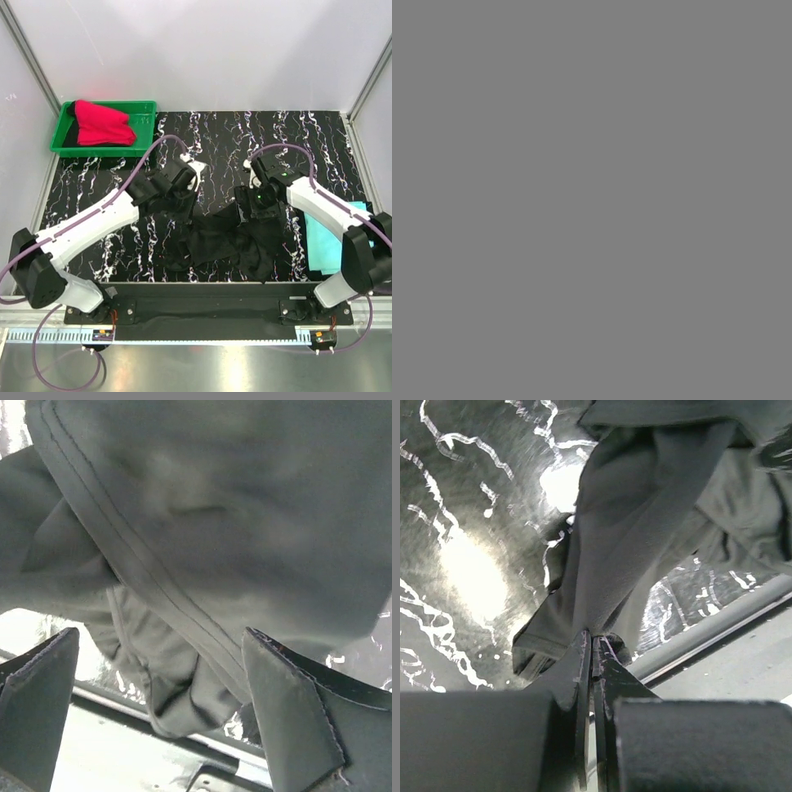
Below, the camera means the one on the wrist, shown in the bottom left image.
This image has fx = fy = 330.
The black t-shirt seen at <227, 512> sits eighty-three millimetres from the gripper's fingertips.
